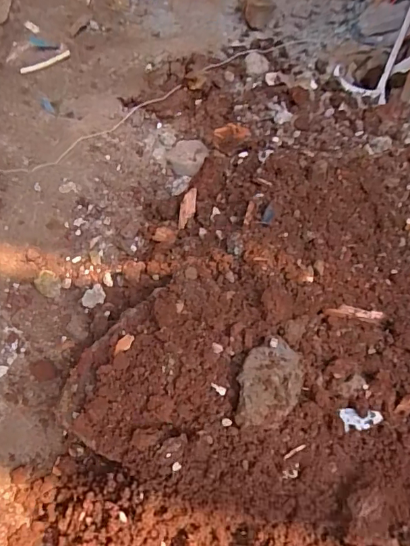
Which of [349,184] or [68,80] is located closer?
[349,184]

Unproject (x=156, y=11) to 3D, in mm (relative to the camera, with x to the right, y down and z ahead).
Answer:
(-93, -458, 863)

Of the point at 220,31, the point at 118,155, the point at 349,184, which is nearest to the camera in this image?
the point at 349,184

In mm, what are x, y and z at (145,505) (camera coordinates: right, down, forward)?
(-51, 195, 365)

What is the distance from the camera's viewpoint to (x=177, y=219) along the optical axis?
0.622 meters

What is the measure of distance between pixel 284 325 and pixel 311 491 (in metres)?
0.157

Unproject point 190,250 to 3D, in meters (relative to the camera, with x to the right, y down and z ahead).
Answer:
(-0.022, -0.023, 0.565)

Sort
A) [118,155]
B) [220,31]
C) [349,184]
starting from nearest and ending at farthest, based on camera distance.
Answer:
1. [349,184]
2. [118,155]
3. [220,31]

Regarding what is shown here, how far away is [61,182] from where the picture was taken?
2.182 feet

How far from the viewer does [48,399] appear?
518 millimetres

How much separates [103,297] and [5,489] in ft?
0.804

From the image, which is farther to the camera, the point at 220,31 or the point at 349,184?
the point at 220,31

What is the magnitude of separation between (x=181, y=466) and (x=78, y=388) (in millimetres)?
131

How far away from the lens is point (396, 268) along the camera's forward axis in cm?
55.5

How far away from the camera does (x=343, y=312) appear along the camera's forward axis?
490 millimetres

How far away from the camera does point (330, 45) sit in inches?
32.54

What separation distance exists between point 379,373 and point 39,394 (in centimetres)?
37.7

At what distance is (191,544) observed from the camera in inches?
13.88

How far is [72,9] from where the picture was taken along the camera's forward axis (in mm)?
832

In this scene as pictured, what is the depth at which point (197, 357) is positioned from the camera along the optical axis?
1.413 feet

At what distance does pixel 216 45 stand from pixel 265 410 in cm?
64.5

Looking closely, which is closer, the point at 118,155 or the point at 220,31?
the point at 118,155

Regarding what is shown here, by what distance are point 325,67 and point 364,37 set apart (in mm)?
97
